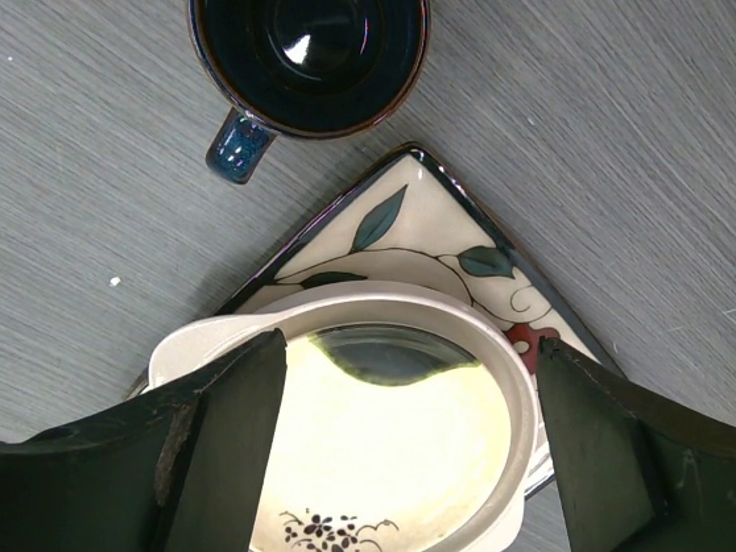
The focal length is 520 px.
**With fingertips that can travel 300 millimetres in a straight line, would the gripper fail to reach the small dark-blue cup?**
nope

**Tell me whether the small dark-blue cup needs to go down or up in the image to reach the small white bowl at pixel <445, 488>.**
down

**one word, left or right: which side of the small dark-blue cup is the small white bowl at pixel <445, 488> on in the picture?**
right

